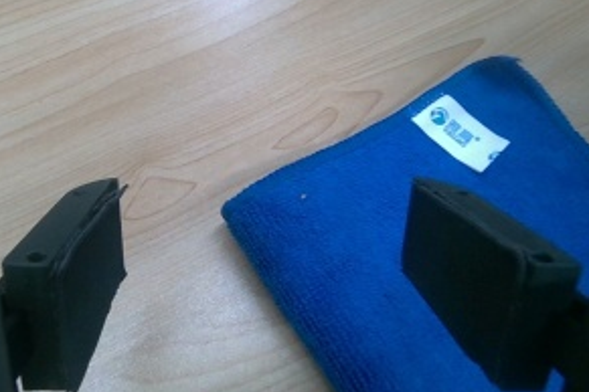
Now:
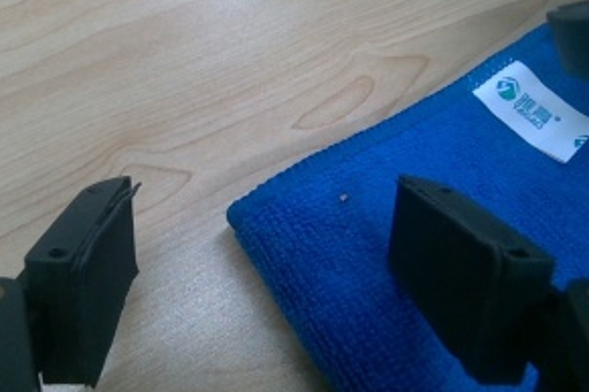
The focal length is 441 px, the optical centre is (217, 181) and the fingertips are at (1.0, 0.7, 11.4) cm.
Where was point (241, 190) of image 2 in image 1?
[232, 194]
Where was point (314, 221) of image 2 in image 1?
[282, 213]
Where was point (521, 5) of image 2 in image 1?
[458, 48]
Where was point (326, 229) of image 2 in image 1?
[291, 219]
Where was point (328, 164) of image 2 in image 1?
[294, 173]
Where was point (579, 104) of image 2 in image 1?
[495, 127]
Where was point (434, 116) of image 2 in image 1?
[380, 137]
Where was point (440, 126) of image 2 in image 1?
[385, 145]
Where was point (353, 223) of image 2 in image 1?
[311, 214]
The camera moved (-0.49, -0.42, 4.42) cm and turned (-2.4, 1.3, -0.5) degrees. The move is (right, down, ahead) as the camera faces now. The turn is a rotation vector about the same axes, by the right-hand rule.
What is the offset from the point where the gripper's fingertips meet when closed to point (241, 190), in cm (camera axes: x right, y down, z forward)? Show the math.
Match in image 1: (232, 194)
Lens distortion: small
Corrected for the turn = (232, 194) rotated by (2.4, -1.3, 0.5) degrees = (222, 176)
Parallax in x = 222 - 241 = -19 px
Pixels from centre = 222 - 217 = 5 px
Depth = (focal length * move right - pixels from centre * move ahead) / parallax = (441 * (-0.49) - 5 * 4.42) / (-19) = (-216.09 - 22.1) / (-19) = -238.19 / (-19) = 12.5 cm
Right of the camera = (x - centre x) * depth / focal length = (241 - 217) * 12.5 / 441 = 0.7 cm
Down from the camera = (y - centre y) * depth / focal length = (190 - 181) * 12.5 / 441 = 0.3 cm
From the fingertips = (right, down, depth) - fingertips = (0.7, 0.3, 12.5) - (1.0, 0.7, 11.4) = (-0.3, -0.4, 1.1) cm
Between the fingers? maybe
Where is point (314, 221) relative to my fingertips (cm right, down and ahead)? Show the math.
Match in image 1: (282, 213)
Lens distortion: small
Corrected for the turn = (282, 213) rotated by (2.4, -1.3, 0.5) degrees = (271, 195)
Parallax in x = 271 - 314 = -43 px
Pixels from centre = 271 - 217 = 54 px
Depth = (focal length * move right - pixels from centre * move ahead) / parallax = (441 * (-0.49) - 54 * 4.42) / (-43) = (-216.09 - 238.68) / (-43) = -454.77 / (-43) = 10.6 cm
Right of the camera = (x - centre x) * depth / focal length = (314 - 217) * 10.6 / 441 = 2.3 cm
Down from the camera = (y - centre y) * depth / focal length = (221 - 181) * 10.6 / 441 = 1.0 cm
From the fingertips = (right, down, depth) - fingertips = (2.3, 1.0, 10.6) - (1.0, 0.7, 11.4) = (1.3, 0.3, -0.8) cm
Between the fingers? yes
